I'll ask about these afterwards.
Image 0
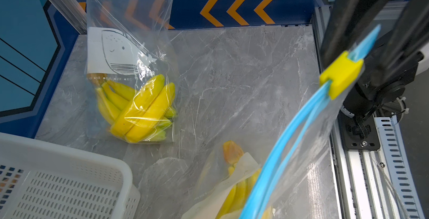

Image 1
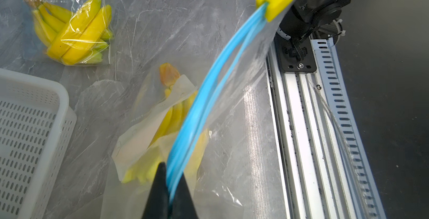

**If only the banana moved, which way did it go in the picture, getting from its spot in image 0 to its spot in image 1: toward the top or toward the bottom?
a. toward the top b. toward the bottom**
a

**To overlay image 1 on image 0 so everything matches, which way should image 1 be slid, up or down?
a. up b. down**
b

